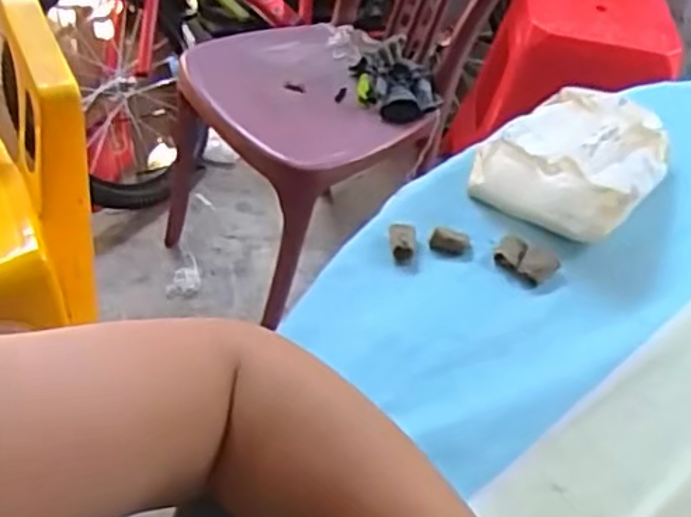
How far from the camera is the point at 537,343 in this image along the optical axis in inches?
18.61

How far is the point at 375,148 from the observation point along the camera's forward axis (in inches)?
50.95

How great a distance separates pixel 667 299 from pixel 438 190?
165 millimetres

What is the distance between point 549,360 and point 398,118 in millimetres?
928

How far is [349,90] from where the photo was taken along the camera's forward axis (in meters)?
1.40

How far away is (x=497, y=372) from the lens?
17.84 inches

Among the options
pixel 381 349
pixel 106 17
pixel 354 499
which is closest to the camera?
pixel 354 499

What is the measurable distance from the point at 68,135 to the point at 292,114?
45.8 centimetres

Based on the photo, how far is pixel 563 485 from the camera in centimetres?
40.7

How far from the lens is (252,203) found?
185.5 cm

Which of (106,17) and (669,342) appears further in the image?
(106,17)

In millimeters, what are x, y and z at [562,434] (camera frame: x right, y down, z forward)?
(113, 92, 428)

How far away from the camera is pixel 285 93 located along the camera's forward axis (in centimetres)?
140.2

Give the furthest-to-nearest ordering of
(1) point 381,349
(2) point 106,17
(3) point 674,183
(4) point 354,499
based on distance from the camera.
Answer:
(2) point 106,17 → (3) point 674,183 → (1) point 381,349 → (4) point 354,499

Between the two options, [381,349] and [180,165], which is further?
[180,165]

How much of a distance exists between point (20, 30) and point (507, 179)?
83.0 centimetres

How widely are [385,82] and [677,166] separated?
0.79 m

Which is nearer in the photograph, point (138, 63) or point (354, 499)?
point (354, 499)

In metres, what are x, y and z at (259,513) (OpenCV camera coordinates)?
(-0.036, 0.107, 0.336)

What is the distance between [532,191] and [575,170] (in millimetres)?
29

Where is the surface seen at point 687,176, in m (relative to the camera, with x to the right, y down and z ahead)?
(0.256, -0.062, 0.615)

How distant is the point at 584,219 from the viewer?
1.720 feet

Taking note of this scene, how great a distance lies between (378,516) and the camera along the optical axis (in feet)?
1.02
